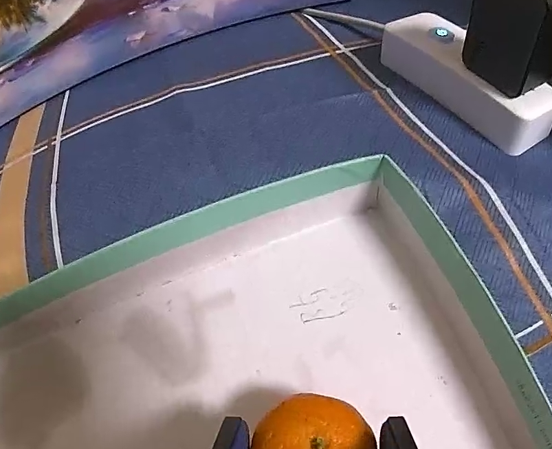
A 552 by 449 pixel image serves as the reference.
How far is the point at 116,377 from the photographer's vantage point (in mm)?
153

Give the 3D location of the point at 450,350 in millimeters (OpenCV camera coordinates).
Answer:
(65, 45, 142)

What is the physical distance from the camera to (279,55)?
28.1 centimetres

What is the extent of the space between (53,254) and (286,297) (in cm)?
11.9

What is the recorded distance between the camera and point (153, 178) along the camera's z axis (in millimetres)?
213

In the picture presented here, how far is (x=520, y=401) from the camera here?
11.2 centimetres

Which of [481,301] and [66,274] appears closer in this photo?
[481,301]

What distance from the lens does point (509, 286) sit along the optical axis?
0.156m

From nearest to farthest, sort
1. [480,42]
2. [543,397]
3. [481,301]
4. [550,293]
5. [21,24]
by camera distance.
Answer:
1. [543,397]
2. [481,301]
3. [550,293]
4. [480,42]
5. [21,24]

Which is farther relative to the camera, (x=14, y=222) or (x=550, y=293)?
(x=14, y=222)

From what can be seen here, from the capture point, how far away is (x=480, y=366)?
0.131 metres

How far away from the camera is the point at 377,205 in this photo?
0.183 m

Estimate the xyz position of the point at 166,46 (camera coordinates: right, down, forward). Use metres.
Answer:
(-0.088, -0.147, 0.312)

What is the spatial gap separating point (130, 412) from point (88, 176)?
13.6 centimetres

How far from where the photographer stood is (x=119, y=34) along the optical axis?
29.2cm

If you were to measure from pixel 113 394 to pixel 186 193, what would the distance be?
0.100 m

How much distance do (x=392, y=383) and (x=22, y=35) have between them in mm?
340

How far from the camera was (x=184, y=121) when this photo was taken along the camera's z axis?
24.2cm

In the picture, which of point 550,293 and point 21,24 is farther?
point 21,24

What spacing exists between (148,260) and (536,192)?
18.7 centimetres

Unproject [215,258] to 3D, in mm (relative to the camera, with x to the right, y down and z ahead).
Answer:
(-25, 14, 177)

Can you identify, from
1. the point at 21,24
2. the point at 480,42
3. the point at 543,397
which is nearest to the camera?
the point at 543,397

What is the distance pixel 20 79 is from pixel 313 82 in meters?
0.228
